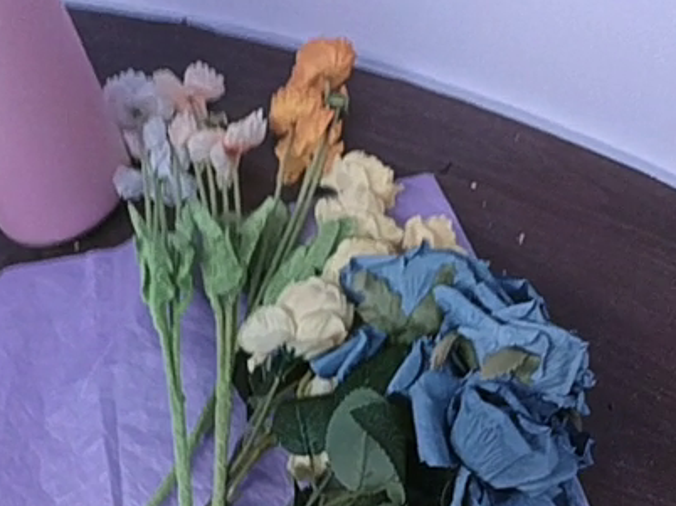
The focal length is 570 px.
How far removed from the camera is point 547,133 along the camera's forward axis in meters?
0.474

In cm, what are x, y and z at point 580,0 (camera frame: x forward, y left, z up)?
(40.3, -19.4, 20.6)

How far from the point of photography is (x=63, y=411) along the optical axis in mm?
324

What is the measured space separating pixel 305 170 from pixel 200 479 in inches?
9.63

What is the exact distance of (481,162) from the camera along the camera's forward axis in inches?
17.75

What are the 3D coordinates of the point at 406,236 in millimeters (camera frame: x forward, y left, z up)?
(366, -44, 11)

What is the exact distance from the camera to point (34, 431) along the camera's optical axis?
1.034 ft

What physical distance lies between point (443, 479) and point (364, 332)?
0.085 meters

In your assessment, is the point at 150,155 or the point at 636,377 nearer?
the point at 636,377

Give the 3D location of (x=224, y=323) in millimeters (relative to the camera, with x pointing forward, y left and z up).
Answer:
(327, 66, -41)

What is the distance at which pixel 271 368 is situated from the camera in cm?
29.8

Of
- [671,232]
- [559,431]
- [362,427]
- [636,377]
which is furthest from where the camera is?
[671,232]

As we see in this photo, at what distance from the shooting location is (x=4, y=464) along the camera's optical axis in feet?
0.976

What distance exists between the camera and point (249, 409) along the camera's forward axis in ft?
1.011

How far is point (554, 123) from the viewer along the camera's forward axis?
1.627 feet

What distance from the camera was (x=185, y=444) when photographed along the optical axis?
0.917ft

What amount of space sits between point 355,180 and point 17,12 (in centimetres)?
24.3

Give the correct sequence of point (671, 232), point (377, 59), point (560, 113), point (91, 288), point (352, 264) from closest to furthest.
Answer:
point (352, 264)
point (91, 288)
point (671, 232)
point (560, 113)
point (377, 59)

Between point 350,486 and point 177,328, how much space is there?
141 millimetres

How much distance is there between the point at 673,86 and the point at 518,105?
0.150m

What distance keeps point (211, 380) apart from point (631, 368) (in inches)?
10.81

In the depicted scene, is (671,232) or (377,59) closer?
(671,232)
